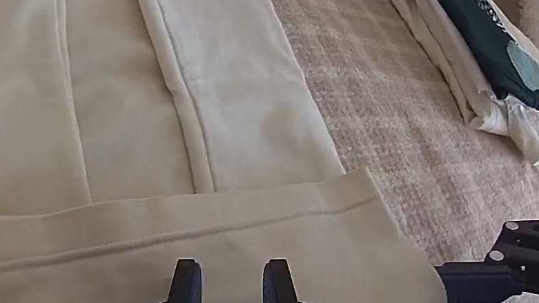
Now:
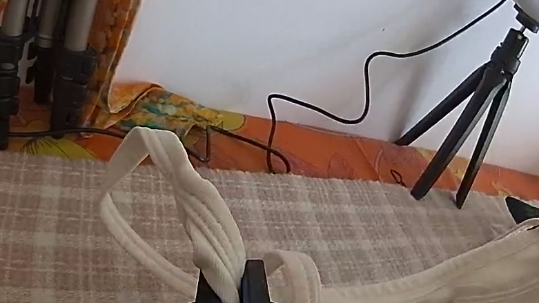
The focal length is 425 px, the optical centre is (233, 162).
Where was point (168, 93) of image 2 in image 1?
out of view
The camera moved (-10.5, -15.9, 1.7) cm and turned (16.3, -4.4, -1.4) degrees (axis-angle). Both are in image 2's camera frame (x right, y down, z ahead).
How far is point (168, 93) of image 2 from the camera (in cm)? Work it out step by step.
Same point in image 1: out of view, so can't triangulate
Depth ~ 35.5 cm
